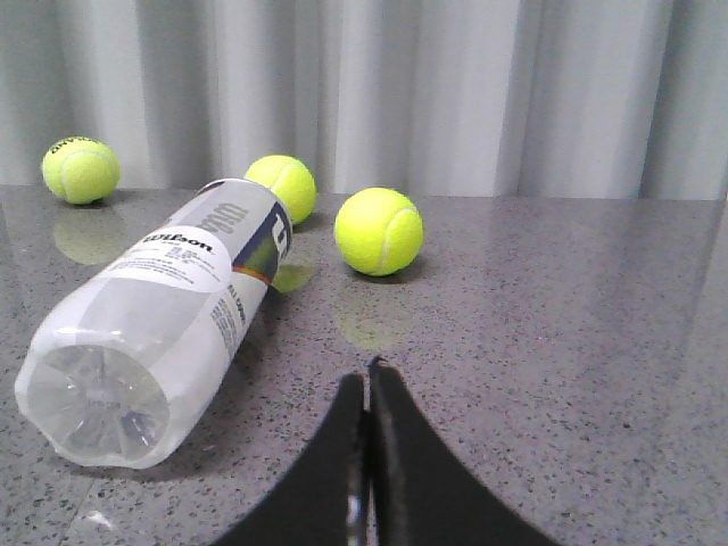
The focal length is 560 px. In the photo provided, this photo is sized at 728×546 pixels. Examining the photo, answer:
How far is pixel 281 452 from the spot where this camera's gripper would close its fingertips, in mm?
145

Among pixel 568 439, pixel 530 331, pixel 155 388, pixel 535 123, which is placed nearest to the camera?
pixel 155 388

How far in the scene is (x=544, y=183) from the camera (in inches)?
26.87

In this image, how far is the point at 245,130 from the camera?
63.6 centimetres

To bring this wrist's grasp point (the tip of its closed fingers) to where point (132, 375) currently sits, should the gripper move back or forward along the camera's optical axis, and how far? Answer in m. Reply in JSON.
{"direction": "forward", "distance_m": 0.095}

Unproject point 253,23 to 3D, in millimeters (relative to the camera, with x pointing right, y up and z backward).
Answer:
(-112, 247, -589)

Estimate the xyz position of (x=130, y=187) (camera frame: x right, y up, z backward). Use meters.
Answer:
(-0.263, 0.083, -0.644)

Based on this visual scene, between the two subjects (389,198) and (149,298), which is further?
(389,198)

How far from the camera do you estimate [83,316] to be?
0.21 meters

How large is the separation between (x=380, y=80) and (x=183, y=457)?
477 millimetres

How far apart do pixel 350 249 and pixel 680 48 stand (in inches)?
18.83

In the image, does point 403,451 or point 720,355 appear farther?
point 720,355

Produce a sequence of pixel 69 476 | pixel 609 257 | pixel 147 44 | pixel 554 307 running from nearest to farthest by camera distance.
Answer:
1. pixel 69 476
2. pixel 554 307
3. pixel 609 257
4. pixel 147 44

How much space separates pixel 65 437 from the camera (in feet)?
0.73

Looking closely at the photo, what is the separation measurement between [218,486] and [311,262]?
243 mm

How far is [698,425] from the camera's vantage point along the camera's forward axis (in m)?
0.28

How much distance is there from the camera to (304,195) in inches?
20.20

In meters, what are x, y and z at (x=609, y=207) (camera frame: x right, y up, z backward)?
(0.286, 0.060, -0.648)

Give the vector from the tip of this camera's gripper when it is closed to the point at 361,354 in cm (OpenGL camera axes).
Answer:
(-0.3, -2.3, -20.8)

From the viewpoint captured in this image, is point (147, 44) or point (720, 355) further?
point (147, 44)

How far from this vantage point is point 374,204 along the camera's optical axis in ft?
1.32

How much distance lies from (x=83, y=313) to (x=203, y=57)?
478mm

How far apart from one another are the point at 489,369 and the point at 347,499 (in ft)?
0.85

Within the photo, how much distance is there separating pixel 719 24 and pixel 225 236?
1.983ft

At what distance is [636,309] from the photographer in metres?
0.40

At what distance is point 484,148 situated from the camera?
649 mm

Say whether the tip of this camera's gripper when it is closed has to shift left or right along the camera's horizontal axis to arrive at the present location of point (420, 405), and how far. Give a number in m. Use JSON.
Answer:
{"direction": "right", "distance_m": 0.027}
